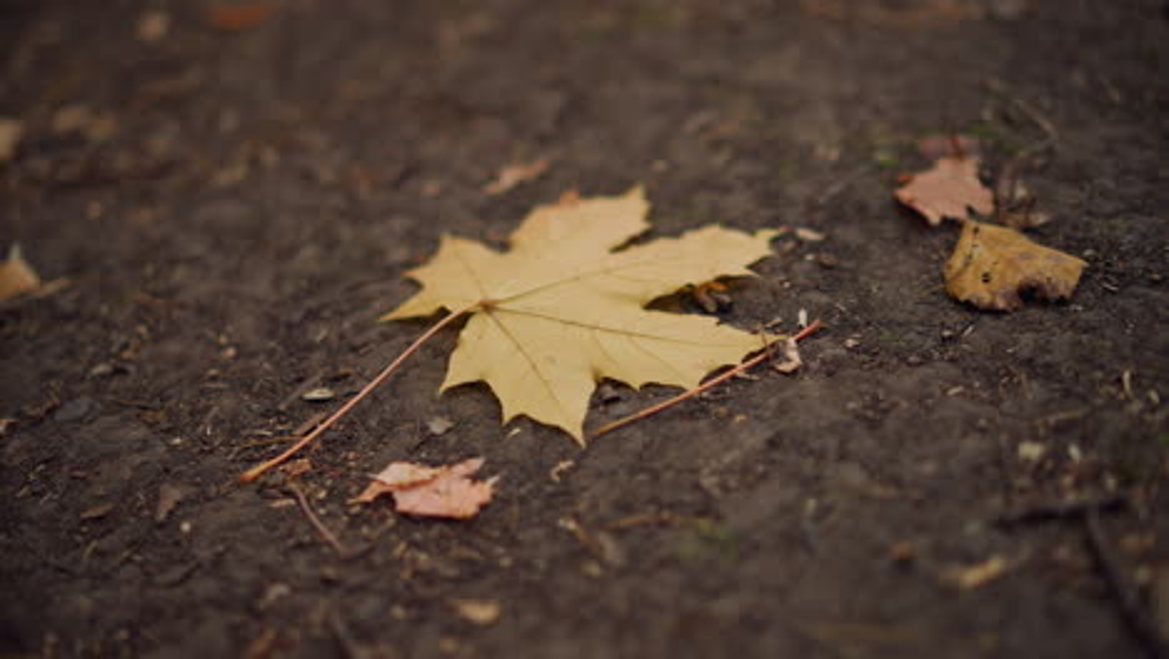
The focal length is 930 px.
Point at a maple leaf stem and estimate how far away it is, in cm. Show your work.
Position in the image: (353, 400)
Opposite edges: (241, 480), (478, 305)
Size in the image = √((478 − 241)² + (480 − 305)²) = 295 px
Actual size ≈ 9.4 cm
Depth = focal length × actual size ÷ size in the image = 930 × 9.4 ÷ 295 = 29.6 cm
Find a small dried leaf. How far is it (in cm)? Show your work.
Position in the image: (1007, 268)
Opposite edges: (947, 263), (1077, 275)
Size in the image = √((1077 − 947)² + (275 − 263)²) = 131 px
Actual size ≈ 4.4 cm
Depth = focal length × actual size ÷ size in the image = 930 × 4.4 ÷ 131 = 31.2 cm
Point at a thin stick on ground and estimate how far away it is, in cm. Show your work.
Position in the image: (705, 385)
Opposite edges: (593, 435), (823, 325)
Size in the image = √((823 − 593)² + (435 − 325)²) = 255 px
Actual size ≈ 8.6 cm
Depth = focal length × actual size ÷ size in the image = 930 × 8.6 ÷ 255 = 31.4 cm
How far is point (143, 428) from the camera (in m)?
0.33
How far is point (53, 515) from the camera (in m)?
0.30
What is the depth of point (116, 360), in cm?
36.5
